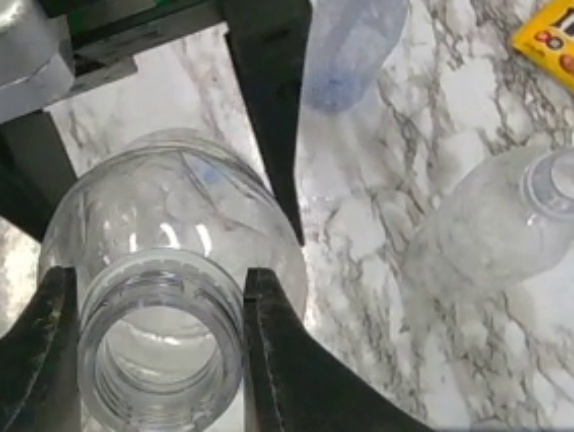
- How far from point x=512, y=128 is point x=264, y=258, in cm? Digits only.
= 46.6
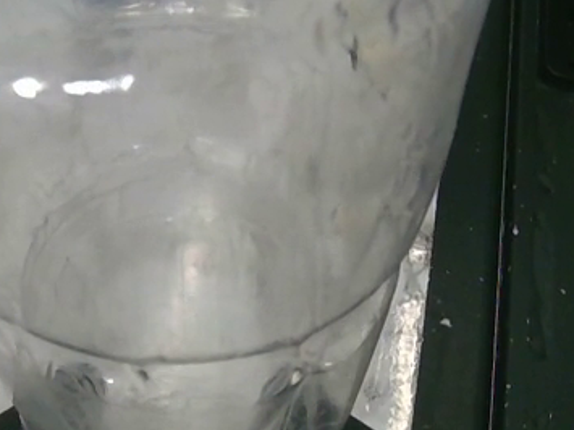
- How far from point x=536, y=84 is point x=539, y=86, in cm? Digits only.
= 0.2
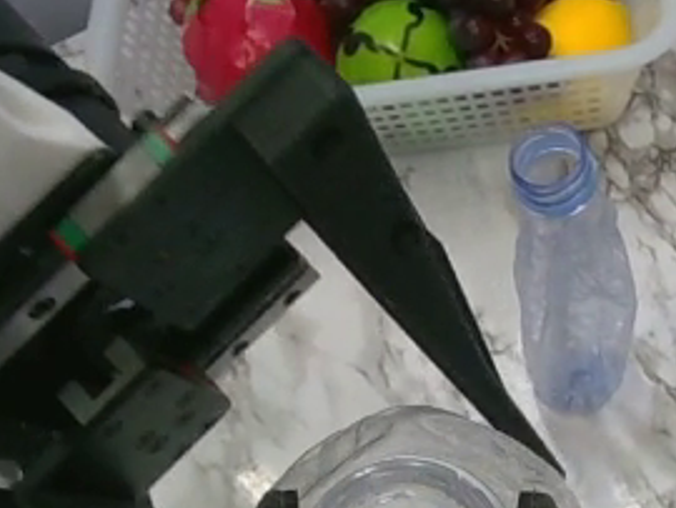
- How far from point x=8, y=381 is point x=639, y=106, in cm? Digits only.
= 49.0
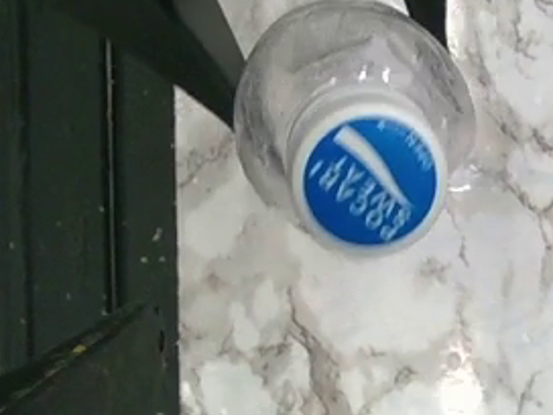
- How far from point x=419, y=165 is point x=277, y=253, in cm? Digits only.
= 30.6
